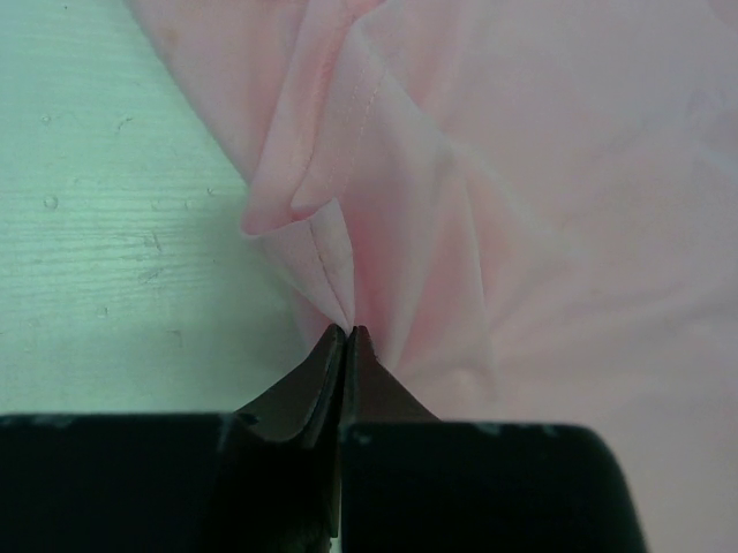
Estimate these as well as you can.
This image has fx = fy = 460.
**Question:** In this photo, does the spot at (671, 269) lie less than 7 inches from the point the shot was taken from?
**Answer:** no

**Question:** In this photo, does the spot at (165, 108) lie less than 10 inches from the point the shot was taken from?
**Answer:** yes

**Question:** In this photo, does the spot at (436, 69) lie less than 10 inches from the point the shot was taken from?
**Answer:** yes

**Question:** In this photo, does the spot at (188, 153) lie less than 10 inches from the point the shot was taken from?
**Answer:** yes

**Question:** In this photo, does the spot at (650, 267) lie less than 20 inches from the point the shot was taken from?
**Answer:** yes

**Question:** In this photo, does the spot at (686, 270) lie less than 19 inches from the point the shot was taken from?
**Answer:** yes

